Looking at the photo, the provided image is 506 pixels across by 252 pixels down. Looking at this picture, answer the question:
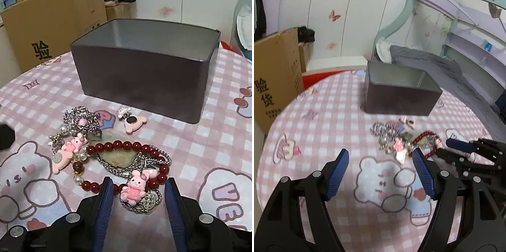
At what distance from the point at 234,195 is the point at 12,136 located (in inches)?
6.49

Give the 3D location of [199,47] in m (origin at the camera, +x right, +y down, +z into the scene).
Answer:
(0.061, -0.068, 0.146)

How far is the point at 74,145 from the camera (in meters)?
0.170

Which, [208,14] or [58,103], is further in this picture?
[208,14]

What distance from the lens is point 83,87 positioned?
0.221 metres

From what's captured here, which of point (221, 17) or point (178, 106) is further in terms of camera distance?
point (221, 17)

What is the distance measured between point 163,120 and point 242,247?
0.138 meters

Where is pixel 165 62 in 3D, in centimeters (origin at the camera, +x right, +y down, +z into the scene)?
(3.1, -5.1, 14.5)

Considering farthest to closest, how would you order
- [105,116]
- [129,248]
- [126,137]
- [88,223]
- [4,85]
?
[4,85]
[105,116]
[126,137]
[129,248]
[88,223]

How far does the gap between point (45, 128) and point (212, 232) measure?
0.608 ft

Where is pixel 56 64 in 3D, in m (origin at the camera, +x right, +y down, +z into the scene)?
(-0.120, -0.105, 0.302)

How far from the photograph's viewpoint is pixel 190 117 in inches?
6.72

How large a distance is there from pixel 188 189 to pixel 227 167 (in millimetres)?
39

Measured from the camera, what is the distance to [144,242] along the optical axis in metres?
0.109

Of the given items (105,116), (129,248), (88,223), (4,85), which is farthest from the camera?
(4,85)

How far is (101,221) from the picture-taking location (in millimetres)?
85

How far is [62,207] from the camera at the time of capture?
0.133 m

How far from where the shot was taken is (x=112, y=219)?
123 millimetres

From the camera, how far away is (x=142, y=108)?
0.195 metres

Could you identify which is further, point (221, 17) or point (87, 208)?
point (221, 17)

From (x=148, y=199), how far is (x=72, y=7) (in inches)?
29.92

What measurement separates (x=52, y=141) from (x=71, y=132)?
22 mm

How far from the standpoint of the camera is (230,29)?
1083 millimetres
